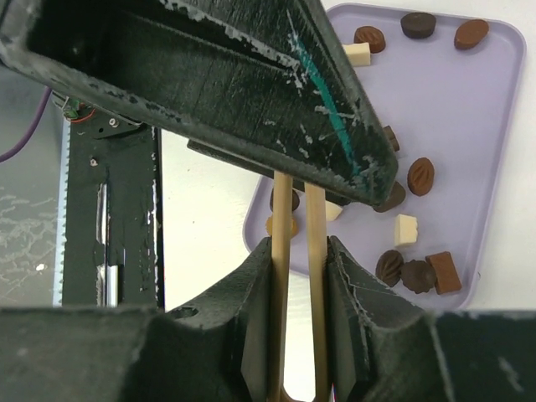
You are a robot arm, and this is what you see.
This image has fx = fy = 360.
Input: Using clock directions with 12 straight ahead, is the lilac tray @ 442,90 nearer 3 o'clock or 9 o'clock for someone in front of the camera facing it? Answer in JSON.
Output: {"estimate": "9 o'clock"}
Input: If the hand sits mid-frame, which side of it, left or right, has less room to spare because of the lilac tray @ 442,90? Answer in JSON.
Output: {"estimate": "right"}
